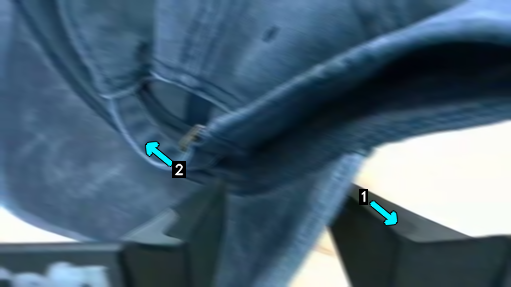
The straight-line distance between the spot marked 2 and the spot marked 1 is 11 cm.
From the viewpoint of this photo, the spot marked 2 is 13 cm away.
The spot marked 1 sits 6 cm from the camera.
